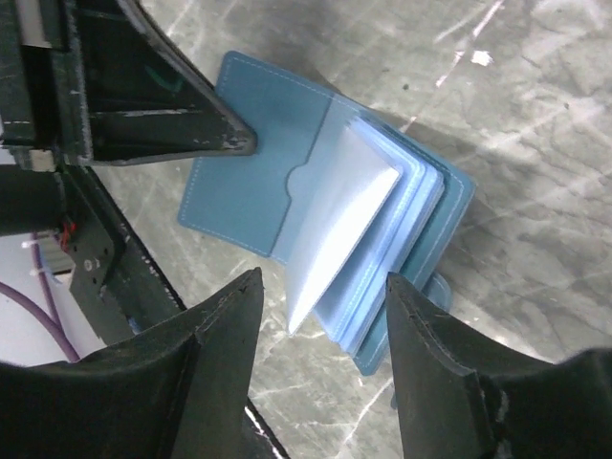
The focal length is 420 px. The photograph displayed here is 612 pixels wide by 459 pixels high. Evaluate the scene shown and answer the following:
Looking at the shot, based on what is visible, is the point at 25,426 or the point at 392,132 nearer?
the point at 25,426

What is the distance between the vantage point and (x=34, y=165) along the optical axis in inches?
6.55

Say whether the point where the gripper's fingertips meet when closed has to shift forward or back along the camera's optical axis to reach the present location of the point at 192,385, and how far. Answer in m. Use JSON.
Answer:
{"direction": "back", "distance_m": 0.065}

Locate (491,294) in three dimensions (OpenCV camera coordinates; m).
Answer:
(0.083, 0.029, 0.180)

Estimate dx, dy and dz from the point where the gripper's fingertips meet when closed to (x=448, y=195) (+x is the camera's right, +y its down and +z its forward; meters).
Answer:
(0.049, -0.031, 0.007)

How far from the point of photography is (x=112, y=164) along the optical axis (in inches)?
7.69

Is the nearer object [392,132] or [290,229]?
[392,132]

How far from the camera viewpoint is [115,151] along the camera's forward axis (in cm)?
19.7

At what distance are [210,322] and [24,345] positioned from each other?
585mm

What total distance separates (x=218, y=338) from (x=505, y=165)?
0.444ft

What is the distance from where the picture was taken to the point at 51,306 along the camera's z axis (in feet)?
1.521

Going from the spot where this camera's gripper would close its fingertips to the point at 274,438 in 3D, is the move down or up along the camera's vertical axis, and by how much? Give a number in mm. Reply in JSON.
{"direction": "down", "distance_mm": 124}

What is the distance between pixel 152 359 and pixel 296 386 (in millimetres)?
206

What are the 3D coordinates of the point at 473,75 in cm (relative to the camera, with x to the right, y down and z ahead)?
(7.2, -6.6, 17.1)

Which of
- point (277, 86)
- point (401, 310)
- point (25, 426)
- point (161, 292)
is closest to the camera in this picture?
point (25, 426)

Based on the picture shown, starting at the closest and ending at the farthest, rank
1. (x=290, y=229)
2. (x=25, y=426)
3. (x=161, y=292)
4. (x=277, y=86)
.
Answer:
1. (x=25, y=426)
2. (x=277, y=86)
3. (x=290, y=229)
4. (x=161, y=292)

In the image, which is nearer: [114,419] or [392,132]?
[114,419]

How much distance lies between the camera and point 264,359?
279mm

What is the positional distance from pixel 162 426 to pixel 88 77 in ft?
0.514

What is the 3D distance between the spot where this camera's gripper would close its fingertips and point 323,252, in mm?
40

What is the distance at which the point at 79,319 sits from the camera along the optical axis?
1.453 feet

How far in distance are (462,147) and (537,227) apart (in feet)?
0.153

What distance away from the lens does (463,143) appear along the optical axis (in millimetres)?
178

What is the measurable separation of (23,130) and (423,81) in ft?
0.537

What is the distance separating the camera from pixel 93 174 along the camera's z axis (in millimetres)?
388

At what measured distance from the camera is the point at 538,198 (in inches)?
6.38

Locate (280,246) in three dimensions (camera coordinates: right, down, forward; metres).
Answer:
(-0.014, 0.010, 0.241)
